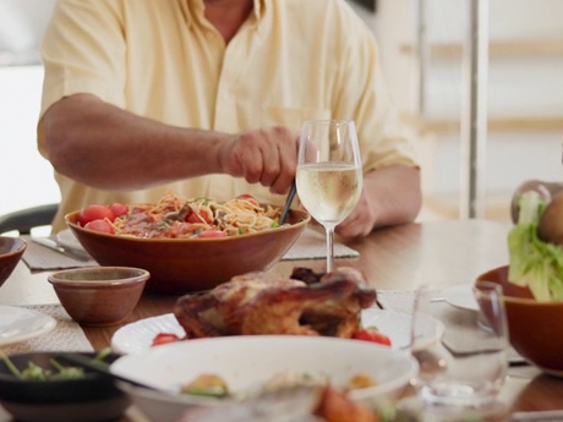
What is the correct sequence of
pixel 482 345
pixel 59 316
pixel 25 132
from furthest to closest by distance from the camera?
pixel 25 132 → pixel 59 316 → pixel 482 345

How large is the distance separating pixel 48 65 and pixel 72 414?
5.60ft

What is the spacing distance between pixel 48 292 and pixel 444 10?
134 inches

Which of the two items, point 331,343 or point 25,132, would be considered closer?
point 331,343

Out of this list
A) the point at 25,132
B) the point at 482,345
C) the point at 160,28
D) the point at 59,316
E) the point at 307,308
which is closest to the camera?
the point at 482,345

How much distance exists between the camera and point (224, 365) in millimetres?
1544

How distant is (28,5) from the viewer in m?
6.27

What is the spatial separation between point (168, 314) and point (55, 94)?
1.28 m

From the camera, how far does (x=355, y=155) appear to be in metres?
2.02

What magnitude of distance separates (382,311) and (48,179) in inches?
173

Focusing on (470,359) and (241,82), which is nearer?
(470,359)

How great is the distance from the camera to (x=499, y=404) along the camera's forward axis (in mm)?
1443

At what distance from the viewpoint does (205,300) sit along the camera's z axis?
1.71m

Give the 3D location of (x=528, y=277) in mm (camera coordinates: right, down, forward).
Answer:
(285, 77, 1725)

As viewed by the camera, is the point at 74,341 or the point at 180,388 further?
the point at 74,341

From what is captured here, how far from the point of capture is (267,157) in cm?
233

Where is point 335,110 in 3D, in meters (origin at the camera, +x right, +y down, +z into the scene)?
(0.12, -0.22, 3.23)

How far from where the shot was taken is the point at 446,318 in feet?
4.76

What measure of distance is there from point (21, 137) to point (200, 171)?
11.4 feet

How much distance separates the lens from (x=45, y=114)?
299 cm

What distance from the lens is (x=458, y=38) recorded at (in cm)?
529

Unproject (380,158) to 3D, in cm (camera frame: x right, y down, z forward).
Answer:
(20, -11, 304)

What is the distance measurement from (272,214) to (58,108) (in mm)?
746
